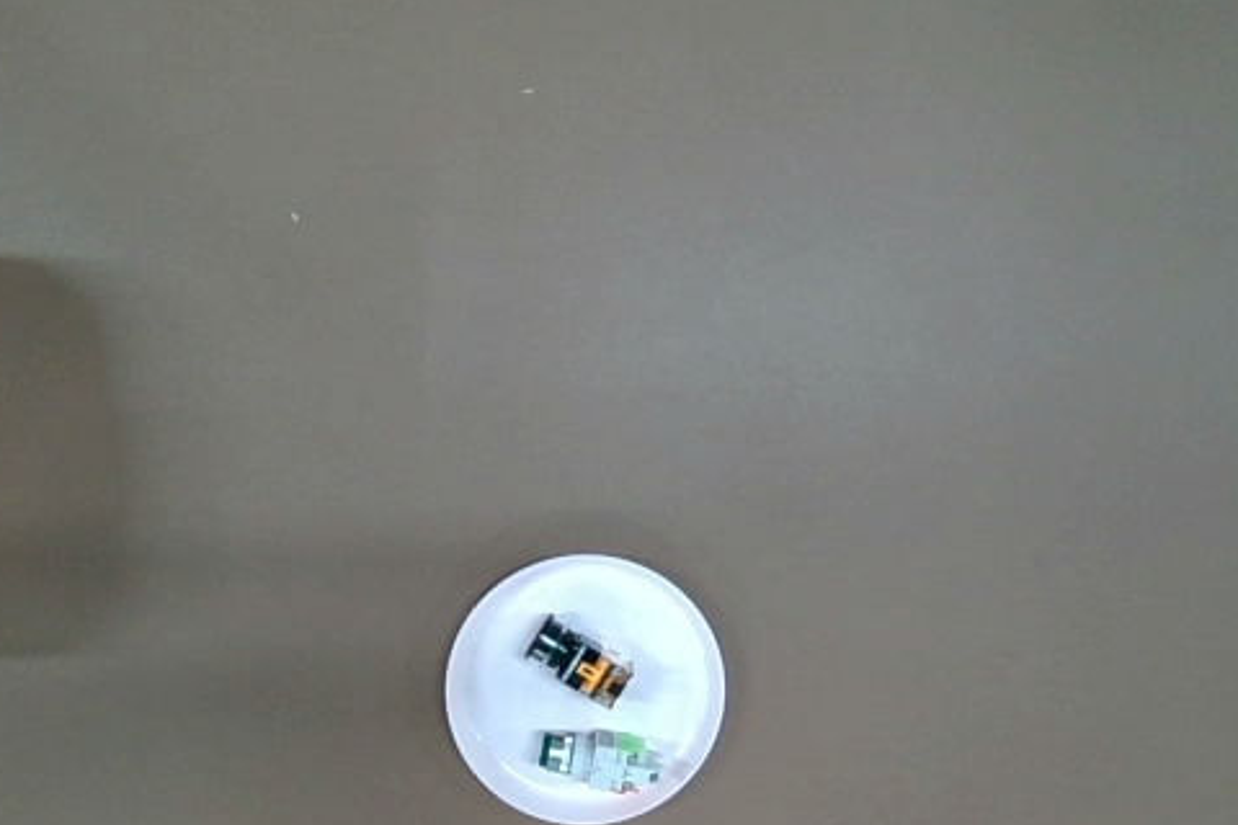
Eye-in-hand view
The physical width of the white plate seen at (506, 699) comes out to 18.4 centimeters.
The white plate seen at (506, 699) sits 67.3 centimeters from the camera.
